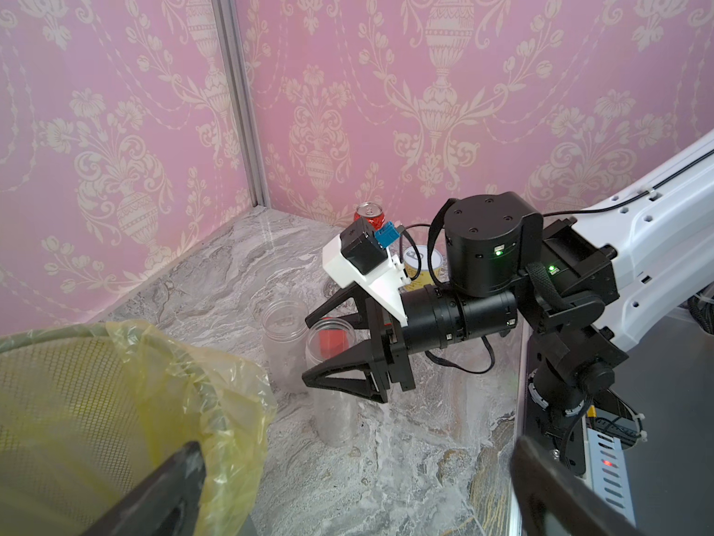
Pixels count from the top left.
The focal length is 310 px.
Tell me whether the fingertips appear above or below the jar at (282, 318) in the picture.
Below.

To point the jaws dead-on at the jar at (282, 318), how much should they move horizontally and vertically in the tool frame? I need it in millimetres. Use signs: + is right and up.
(-100, -148)

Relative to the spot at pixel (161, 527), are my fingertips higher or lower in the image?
Higher.

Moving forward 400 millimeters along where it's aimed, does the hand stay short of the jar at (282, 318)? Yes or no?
No.

